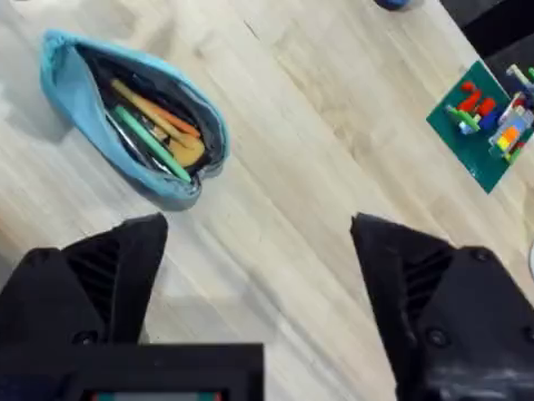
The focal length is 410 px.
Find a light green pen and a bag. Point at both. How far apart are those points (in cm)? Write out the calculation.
Light green pen: pixel (142, 133), depth ~ 45.1 cm
Bag: pixel (68, 81), depth ~ 41.5 cm
Difference in the image plane ~ 8.1 cm
Depth difference = 45.1 - 41.5 = 3.6 cm
Straight-line distance = sqrt(difference in the image plane**2 + depth difference**2) = sqrt(8.1**2 + 3.6**2) = 8.9 cm
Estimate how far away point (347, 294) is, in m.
0.551
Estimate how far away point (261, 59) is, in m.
0.558
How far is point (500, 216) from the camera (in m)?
0.650
